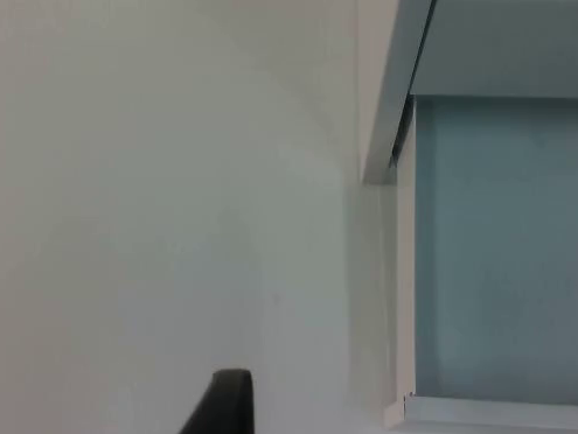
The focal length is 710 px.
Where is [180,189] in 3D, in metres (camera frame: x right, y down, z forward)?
(-0.075, -0.019, 0.489)

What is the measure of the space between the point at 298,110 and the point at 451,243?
14.8cm

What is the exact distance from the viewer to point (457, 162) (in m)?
0.478

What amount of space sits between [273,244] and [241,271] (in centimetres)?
2.8

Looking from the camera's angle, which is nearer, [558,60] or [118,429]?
[558,60]

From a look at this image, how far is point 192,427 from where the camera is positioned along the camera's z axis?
0.097m

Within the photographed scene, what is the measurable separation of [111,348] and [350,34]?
297 mm

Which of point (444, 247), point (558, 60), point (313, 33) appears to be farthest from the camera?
point (313, 33)

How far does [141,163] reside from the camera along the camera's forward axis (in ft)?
1.638

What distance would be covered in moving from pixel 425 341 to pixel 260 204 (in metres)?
0.140

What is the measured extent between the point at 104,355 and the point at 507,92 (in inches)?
10.96

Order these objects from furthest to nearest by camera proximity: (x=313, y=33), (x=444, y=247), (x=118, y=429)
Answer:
(x=313, y=33)
(x=444, y=247)
(x=118, y=429)

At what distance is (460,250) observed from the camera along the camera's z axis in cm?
46.6

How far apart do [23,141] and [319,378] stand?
26.8 cm

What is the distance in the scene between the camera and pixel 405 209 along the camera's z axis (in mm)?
471

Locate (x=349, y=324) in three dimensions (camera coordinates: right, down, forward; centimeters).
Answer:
(3.7, 6.7, 44.2)

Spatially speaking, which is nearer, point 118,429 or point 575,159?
point 118,429

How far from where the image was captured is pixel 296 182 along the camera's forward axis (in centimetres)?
49.2

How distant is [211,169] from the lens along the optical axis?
0.497 m

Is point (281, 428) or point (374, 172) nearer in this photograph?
point (281, 428)

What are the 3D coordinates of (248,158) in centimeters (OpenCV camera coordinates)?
(-2.9, -4.2, 50.2)

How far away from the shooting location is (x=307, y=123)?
20.34 inches

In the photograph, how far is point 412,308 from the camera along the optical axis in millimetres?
439
